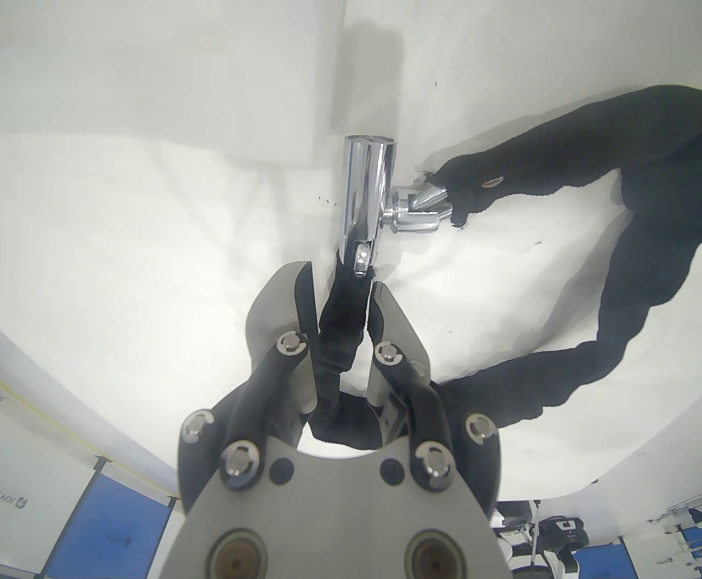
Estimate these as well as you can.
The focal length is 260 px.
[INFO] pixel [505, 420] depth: 155 mm
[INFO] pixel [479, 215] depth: 109 mm
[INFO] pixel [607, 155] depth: 77 mm
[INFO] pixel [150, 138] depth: 101 mm
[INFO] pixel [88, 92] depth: 91 mm
